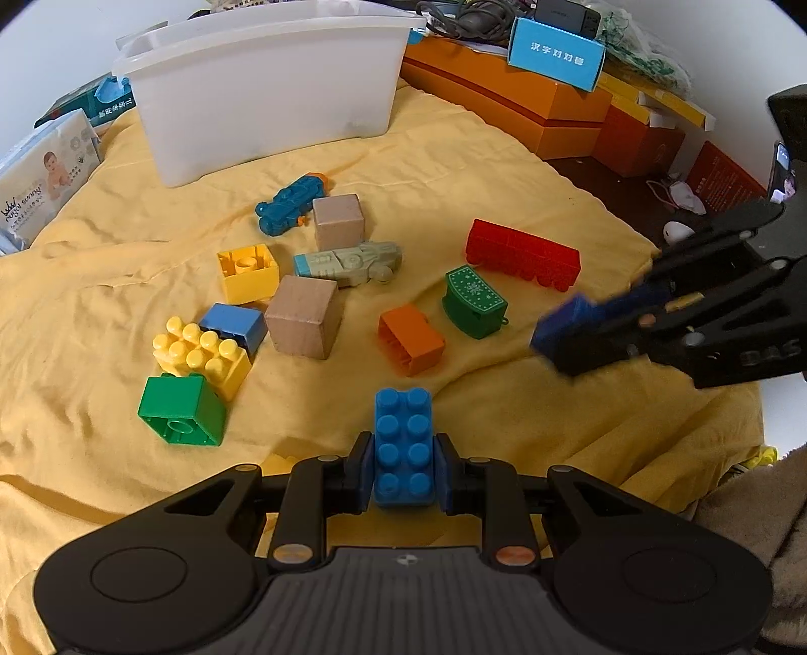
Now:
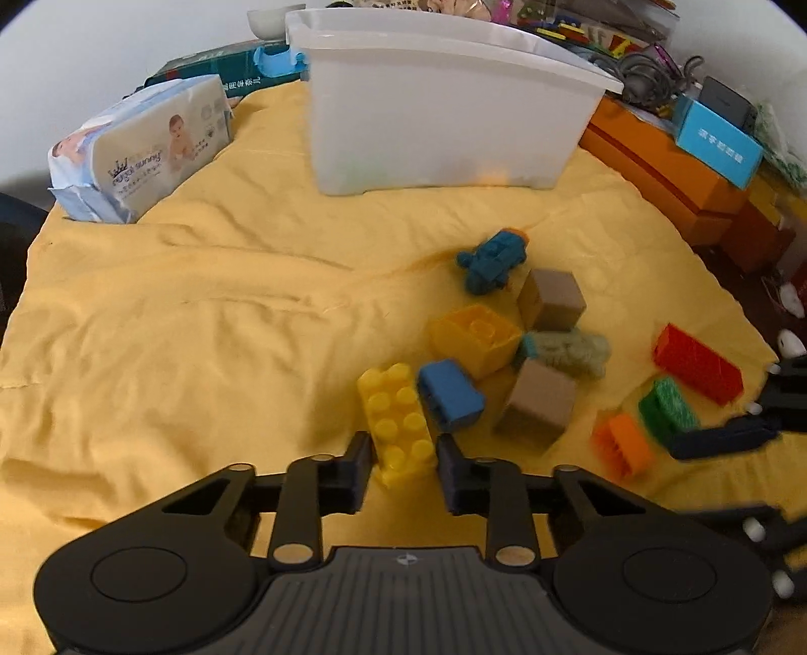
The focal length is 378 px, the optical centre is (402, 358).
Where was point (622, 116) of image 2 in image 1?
[461, 53]
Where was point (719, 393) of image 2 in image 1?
[556, 278]
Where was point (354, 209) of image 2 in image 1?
[189, 193]
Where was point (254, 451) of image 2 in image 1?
[95, 392]
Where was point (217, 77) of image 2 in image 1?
[80, 110]
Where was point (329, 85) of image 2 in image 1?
[146, 98]
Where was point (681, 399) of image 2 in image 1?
[481, 284]
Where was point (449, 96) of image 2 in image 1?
[248, 77]
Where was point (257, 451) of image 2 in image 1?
[97, 391]
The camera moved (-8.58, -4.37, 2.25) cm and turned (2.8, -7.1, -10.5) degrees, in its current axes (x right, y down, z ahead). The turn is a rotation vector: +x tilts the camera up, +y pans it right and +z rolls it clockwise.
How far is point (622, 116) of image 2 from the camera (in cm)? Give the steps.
Match in image 1: (461, 53)
Lens distortion: too large to triangulate
Estimated depth ≈ 33.6 cm
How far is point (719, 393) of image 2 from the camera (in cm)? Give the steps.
Match in image 1: (556, 278)
Lens distortion: too large to triangulate
Estimated depth ≈ 19.0 cm
